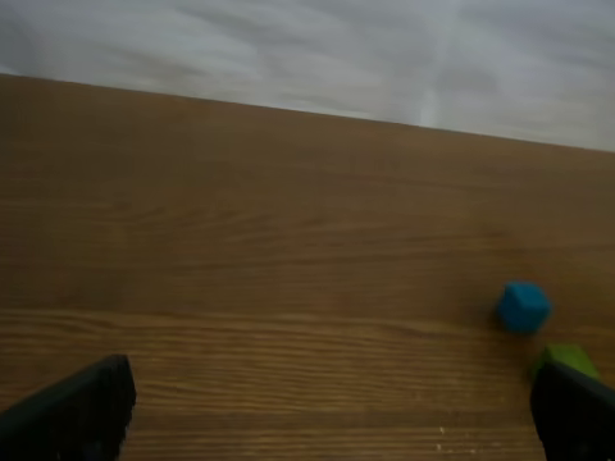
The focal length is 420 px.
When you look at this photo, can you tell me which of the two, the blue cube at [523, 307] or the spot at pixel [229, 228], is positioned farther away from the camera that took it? the spot at pixel [229, 228]
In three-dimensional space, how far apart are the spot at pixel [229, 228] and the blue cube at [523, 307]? about 0.246 m
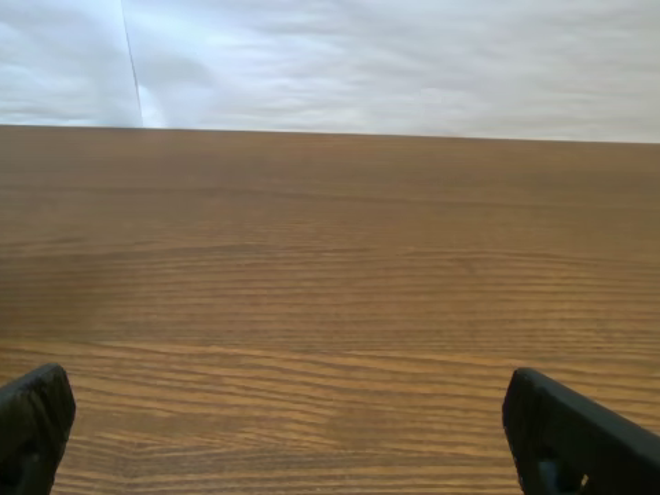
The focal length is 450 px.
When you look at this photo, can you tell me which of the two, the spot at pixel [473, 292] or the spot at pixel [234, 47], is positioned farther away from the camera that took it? the spot at pixel [234, 47]
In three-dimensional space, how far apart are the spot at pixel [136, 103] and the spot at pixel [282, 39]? about 0.215 m
